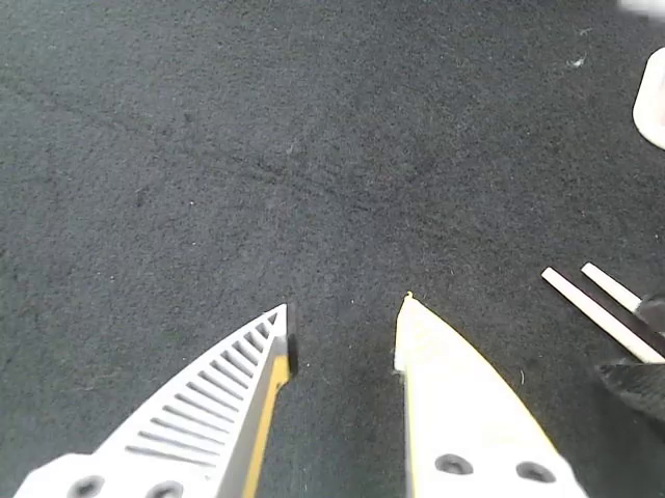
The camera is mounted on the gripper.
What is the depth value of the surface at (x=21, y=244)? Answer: 194 mm
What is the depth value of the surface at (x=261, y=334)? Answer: 124 mm
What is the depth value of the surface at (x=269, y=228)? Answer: 200 mm
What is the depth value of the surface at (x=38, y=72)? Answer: 239 mm
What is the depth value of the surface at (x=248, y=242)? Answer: 196 mm
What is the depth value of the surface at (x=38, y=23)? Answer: 256 mm
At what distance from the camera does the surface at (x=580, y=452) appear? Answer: 161 mm
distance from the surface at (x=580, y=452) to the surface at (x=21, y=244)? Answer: 227 mm
